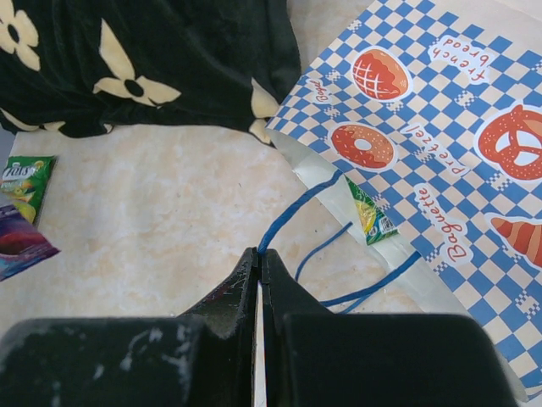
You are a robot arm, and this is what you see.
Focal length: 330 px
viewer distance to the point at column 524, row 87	23 centimetres.
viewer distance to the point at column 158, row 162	55 centimetres.
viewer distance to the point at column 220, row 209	48 centimetres.
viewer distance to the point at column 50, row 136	67 centimetres.
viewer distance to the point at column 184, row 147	53 centimetres.
